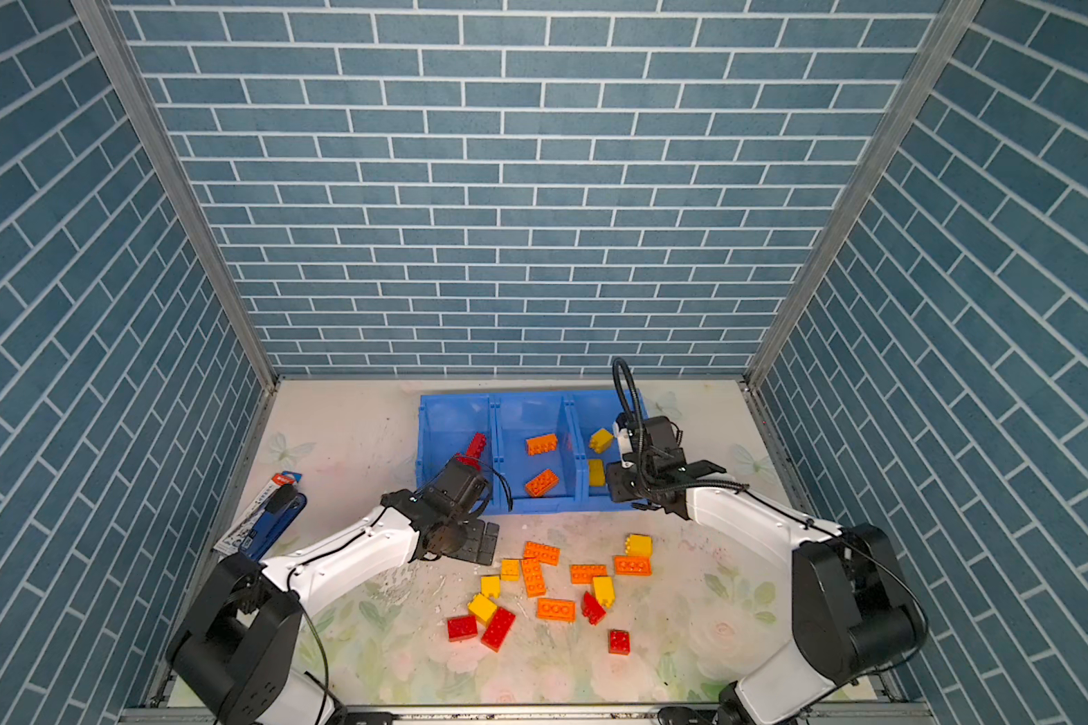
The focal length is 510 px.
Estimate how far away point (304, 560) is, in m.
0.498
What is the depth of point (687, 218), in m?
0.970
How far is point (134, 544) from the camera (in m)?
0.806
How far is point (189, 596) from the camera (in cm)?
94.5
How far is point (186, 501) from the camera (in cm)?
94.5
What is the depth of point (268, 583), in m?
0.467
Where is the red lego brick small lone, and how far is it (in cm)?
(618, 642), 83.6 cm
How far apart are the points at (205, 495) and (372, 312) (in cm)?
51.0
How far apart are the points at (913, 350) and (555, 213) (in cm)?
63.5
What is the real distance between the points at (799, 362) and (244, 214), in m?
1.178
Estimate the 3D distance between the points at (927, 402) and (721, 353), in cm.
49.3
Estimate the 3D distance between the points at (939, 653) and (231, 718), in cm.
96.3
